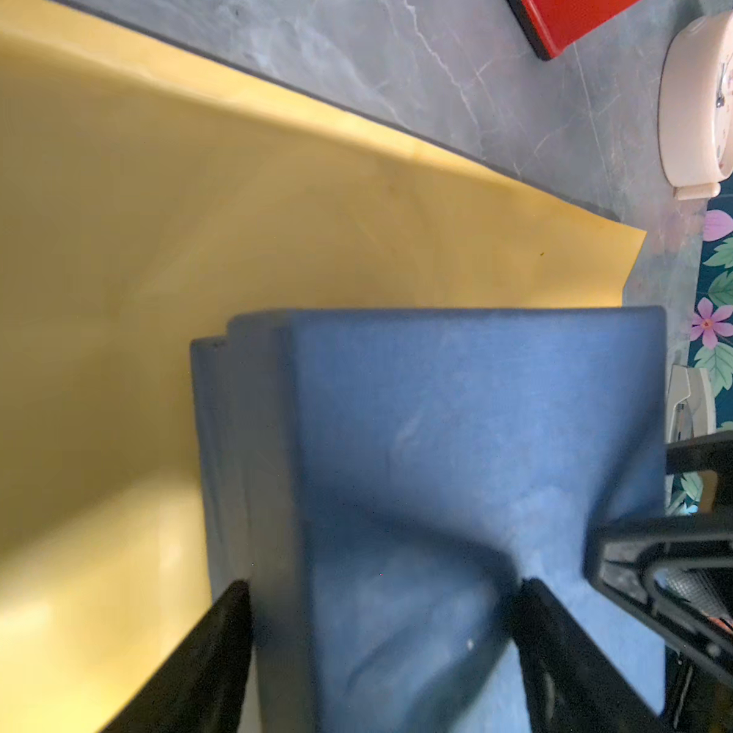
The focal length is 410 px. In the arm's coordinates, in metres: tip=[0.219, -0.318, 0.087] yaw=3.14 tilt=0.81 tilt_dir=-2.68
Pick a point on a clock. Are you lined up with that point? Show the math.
Clock: at (704, 90)
Where the gripper would land if lowered vertically: (389, 605)
Error right in the image ≈ 0.368 m
Error up in the image ≈ 0.226 m
Image right, in the arm's axes = (cos(yaw), sin(yaw)) = (cos(3.14), sin(3.14)) = (-1.000, 0.002)
Image up, in the arm's axes = (-sin(yaw), cos(yaw)) = (-0.002, -1.000)
Move = error right × image right + error up × image up = 0.368 × (-1.000, 0.002) + 0.226 × (-0.002, -1.000) = (-0.368, -0.225) m
Goal = tip + move = (0.219, -0.318) + (-0.368, -0.225) = (-0.149, -0.543) m
Distance to move = √((-0.368)² + (-0.225)²) = 0.431 m
Lined up (within 0.02 m)? 0.431 ≥ 0.02, so no
